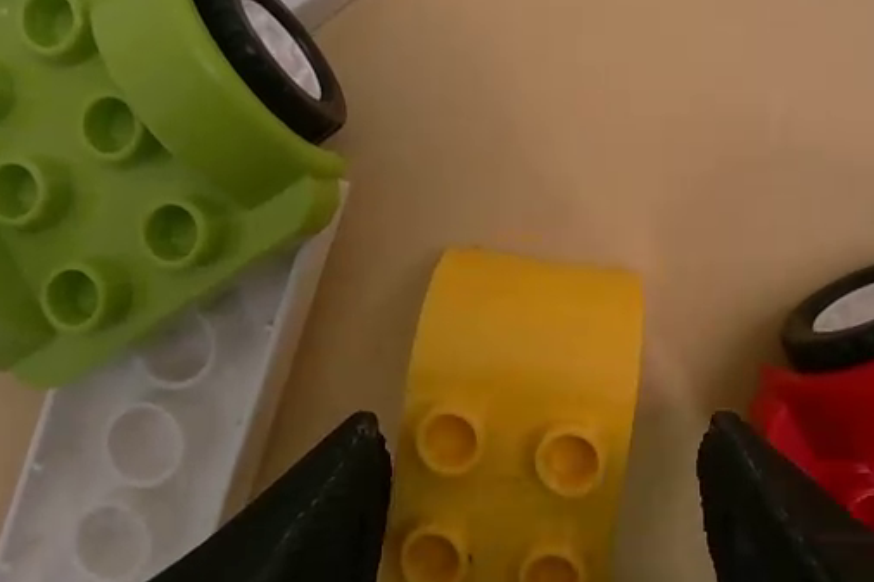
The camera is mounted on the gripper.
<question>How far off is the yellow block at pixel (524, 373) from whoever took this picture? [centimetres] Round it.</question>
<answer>9 cm</answer>
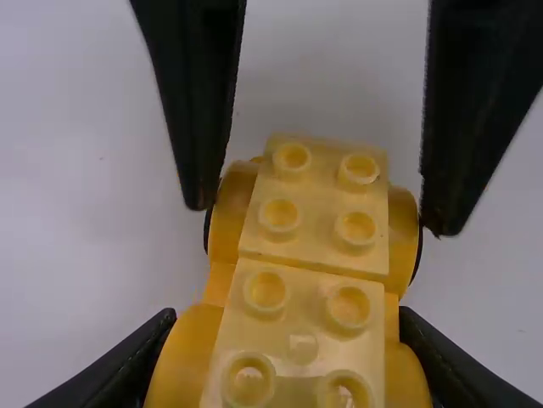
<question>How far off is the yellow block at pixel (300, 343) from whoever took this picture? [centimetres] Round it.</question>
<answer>6 cm</answer>
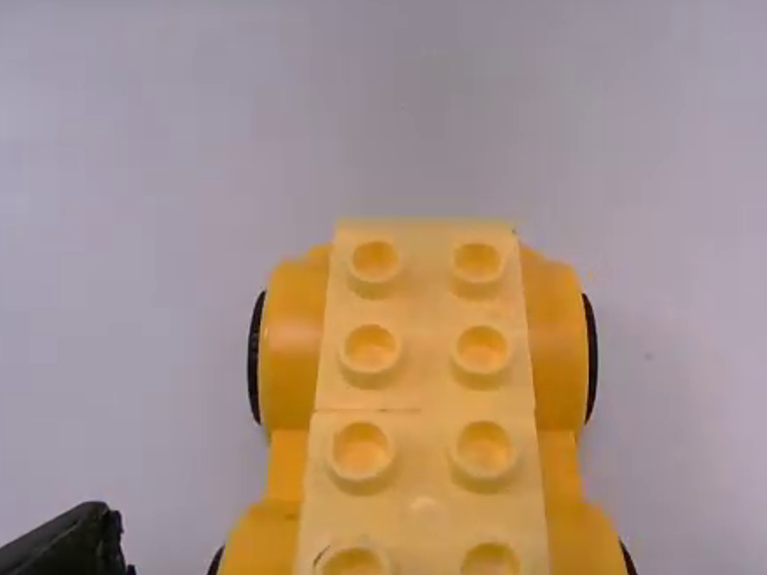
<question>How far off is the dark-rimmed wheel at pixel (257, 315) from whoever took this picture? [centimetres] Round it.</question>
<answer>12 cm</answer>
